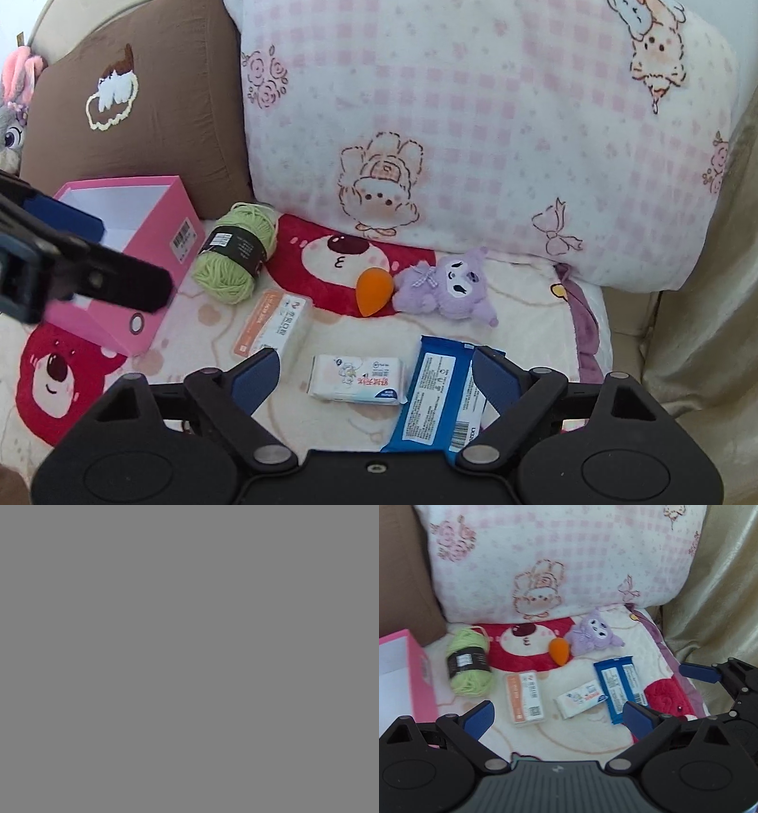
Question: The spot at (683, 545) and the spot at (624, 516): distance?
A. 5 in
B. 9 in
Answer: B.

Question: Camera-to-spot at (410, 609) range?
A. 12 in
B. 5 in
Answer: A.

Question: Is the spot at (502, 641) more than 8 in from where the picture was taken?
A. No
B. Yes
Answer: B.

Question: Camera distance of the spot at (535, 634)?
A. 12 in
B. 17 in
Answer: B.

